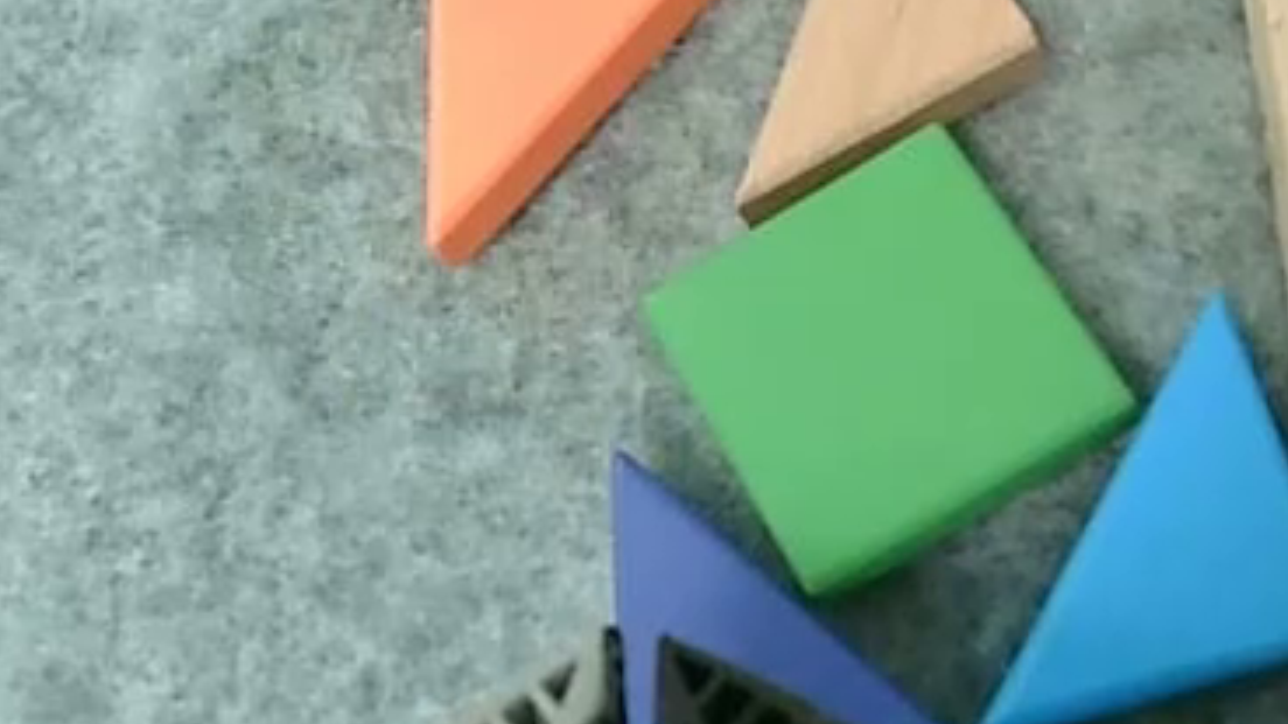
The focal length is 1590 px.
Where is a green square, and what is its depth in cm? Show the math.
Pixel: (887, 362)
Edge pixels: (728, 454), (1041, 269)
Size in the image = sqrt((1041 - 728)^2 + (454 - 269)^2) = 364 px
Physical size: about 3.4 cm
Depth = focal length * physical size / size in the image = 1590 * 3.4 / 364 = 14.9 cm
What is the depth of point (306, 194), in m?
0.175
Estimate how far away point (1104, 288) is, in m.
0.161
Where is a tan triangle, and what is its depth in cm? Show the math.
Pixel: (918, 36)
Edge pixels: (807, 9), (1021, 86)
Size in the image = sqrt((1021 - 807)^2 + (86 - 9)^2) = 227 px
Physical size: about 2.3 cm
Depth = focal length * physical size / size in the image = 1590 * 2.3 / 227 = 16.1 cm
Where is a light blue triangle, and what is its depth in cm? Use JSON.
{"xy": [1198, 578], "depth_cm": 13.7}
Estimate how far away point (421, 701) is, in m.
0.159
